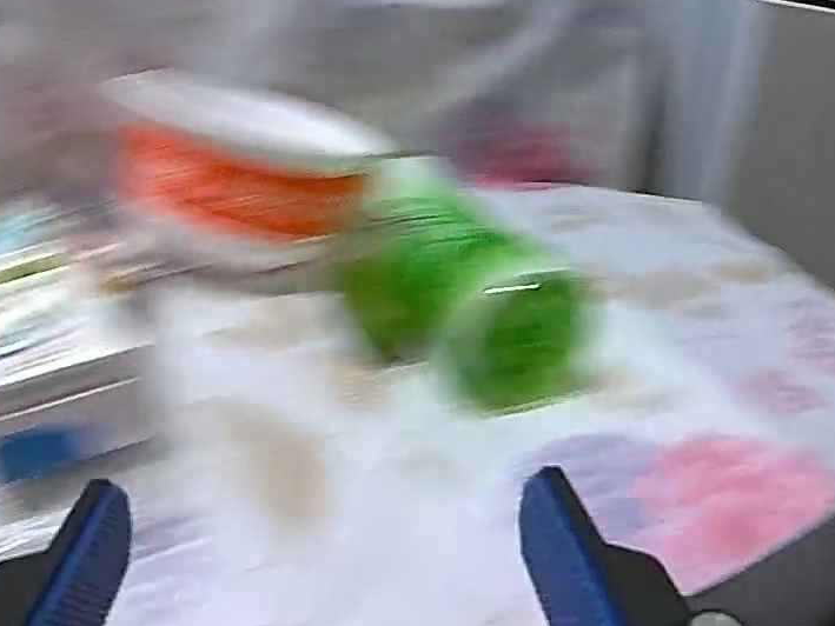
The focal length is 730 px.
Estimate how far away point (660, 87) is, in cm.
65.6
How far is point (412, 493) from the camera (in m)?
0.27
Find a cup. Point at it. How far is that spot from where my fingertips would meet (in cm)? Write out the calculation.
Where the fingertips would meet: at (322, 502), depth ≈ 13.1 cm
Cup: at (238, 185), depth ≈ 33.9 cm
Ahead = object depth − fingertip depth = 33.9 − 13.1 = 20.8 cm
Right of the fingertips ≈ -4.0 cm
Down from the fingertips ≈ -9.6 cm
Distance = √(ahead² + right² + down²) = √(20.8² + (-4.0)² + (-9.6)²) = 23.3 cm
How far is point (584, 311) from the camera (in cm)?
30.1
